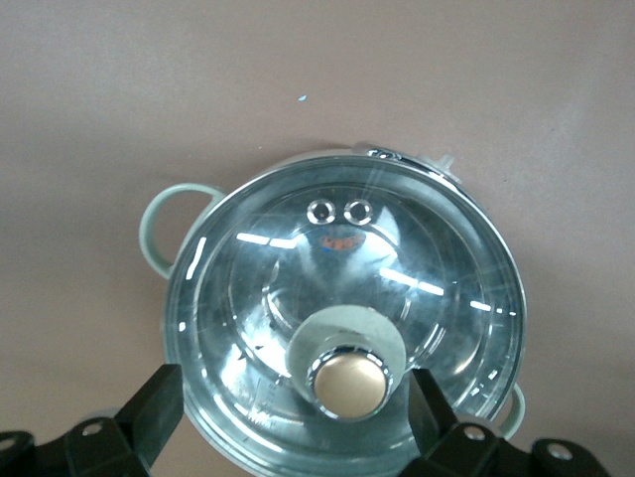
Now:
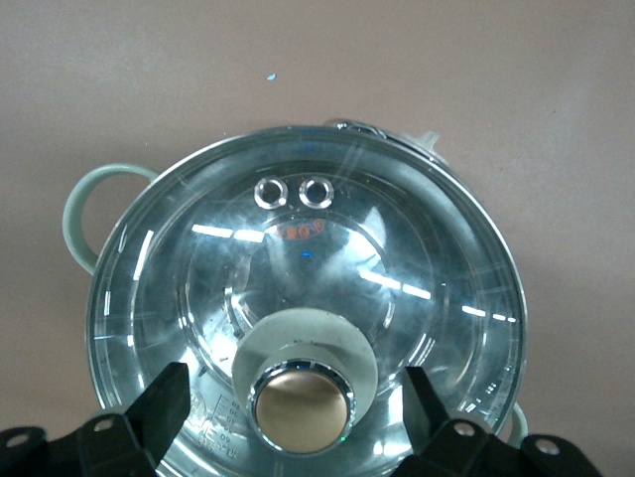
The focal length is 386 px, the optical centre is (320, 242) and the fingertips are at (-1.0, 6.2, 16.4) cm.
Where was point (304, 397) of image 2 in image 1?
[352, 375]
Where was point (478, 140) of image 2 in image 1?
[485, 155]
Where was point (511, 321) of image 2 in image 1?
[512, 315]
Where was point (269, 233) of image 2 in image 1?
[302, 240]
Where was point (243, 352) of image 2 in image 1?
[298, 340]
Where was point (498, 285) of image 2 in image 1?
[502, 284]
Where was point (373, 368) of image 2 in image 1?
[402, 352]
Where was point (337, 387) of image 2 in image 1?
[377, 366]
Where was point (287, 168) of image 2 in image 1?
[328, 187]
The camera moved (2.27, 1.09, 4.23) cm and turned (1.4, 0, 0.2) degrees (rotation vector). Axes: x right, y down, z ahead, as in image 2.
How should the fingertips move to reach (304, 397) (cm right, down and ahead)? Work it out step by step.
Match in image 1: (352, 375)
Lens distortion: small
With the camera's turn undone = (352, 375) rotated by (-1.4, 0, -0.2) degrees = (353, 386)
Disparity in x = 353 - 304 = 49 px
Pixels from centre = 353 - 320 = 33 px
Depth = (focal length × move right - pixels from centre × move ahead) / disparity = (386 × 2.27 - 33 × 4.23) / 49 = (876.22 - 139.59) / 49 = 736.63 / 49 = 15.0 cm
Right of the camera = (x - centre x) × depth / focal length = (304 - 320) × 15.0 / 386 = -0.6 cm
Down from the camera = (y - centre y) × depth / focal length = (397 - 242) × 15.0 / 386 = 6.0 cm
Offset = (right, down, depth) - fingertips = (-0.6, 6.0, 15.0) - (-1.0, 6.2, 16.4) = (0.4, -0.2, -1.4) cm
If I closed now, would that point be between the fingertips? yes
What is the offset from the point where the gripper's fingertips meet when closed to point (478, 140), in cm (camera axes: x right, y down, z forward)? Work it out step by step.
Match in image 1: (485, 155)
Lens distortion: small
With the camera's turn undone = (485, 155) rotated by (-1.4, 0, -0.2) degrees = (484, 164)
Disparity in y = 164 - 140 = 24 px
Pixels from centre = 164 - 242 = -78 px
Depth = (focal length × move down - pixels from centre × move ahead) / disparity = (386 × 1.09 - (-78) × 4.23) / 24 = (420.74 - (-329.94)) / 24 = 750.68 / 24 = 31.3 cm
Right of the camera = (x - centre x) × depth / focal length = (478 - 320) × 31.3 / 386 = 12.8 cm
Down from the camera = (y - centre y) × depth / focal length = (140 - 242) × 31.3 / 386 = -8.3 cm
Offset = (right, down, depth) - fingertips = (12.8, -8.3, 31.3) - (-1.0, 6.2, 16.4) = (13.8, -14.5, 14.9) cm
If I closed now, would that point be between the fingertips? no
